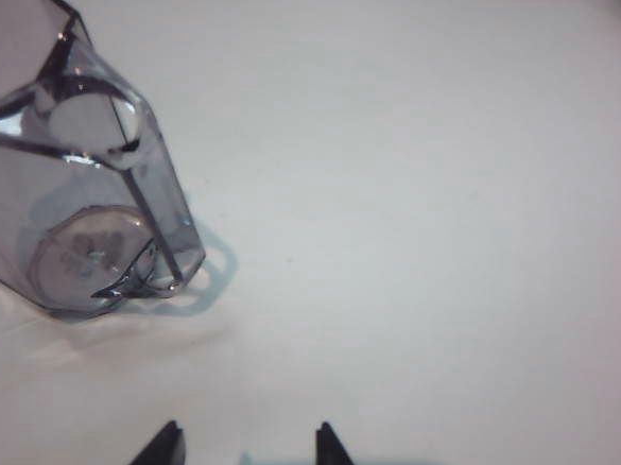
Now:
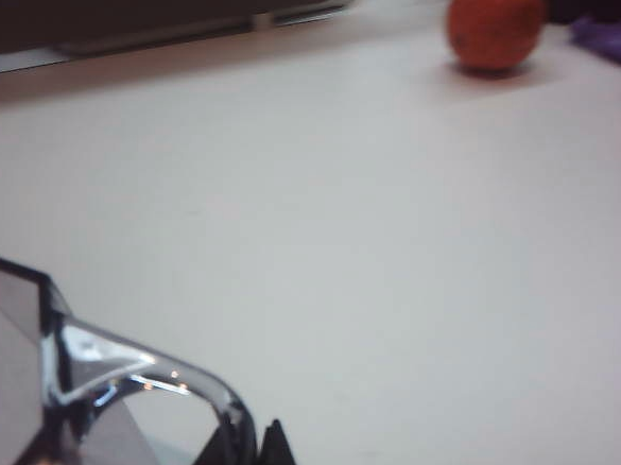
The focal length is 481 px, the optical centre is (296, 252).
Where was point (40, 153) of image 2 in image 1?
out of view
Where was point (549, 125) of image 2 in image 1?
out of view
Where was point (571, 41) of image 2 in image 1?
out of view
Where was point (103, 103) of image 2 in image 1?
out of view
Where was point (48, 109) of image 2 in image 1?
out of view
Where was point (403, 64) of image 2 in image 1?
out of view
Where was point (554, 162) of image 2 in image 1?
out of view
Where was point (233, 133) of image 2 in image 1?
out of view
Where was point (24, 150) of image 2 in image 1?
out of view
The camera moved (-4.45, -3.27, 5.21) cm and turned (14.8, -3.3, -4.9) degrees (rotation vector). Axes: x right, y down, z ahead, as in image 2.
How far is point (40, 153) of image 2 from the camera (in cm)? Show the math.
In image 1: out of view, so can't triangulate
Estimated depth ~ 37.3 cm
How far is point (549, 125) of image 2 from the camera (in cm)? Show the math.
In image 1: out of view, so can't triangulate
Estimated depth ~ 33.9 cm
